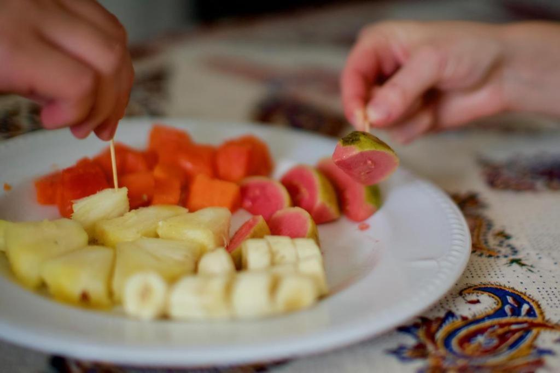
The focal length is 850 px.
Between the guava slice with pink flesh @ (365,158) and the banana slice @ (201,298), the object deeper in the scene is the guava slice with pink flesh.
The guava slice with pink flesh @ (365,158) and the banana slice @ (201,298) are 14.0cm apart.
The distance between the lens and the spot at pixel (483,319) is 41.7cm.
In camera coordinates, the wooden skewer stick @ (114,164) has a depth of 48.1cm.
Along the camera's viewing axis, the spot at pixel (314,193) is 51.1cm out.
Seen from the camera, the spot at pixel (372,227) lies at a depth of 50.1cm.
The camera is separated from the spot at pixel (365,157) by 47.4cm.
